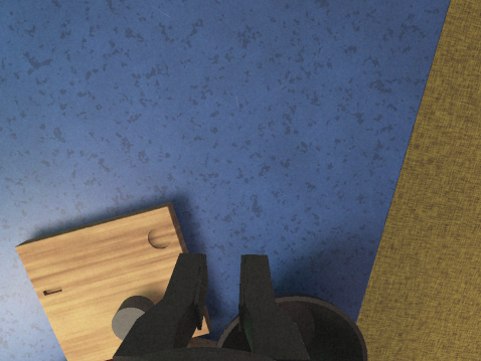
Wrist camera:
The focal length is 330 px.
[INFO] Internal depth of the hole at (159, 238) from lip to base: 3 millimeters
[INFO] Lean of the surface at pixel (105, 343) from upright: 90°
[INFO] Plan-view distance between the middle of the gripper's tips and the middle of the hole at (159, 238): 74 millimeters
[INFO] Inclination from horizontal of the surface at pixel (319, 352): 54°
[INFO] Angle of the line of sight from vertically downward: 10°
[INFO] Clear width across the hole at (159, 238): 20 millimeters
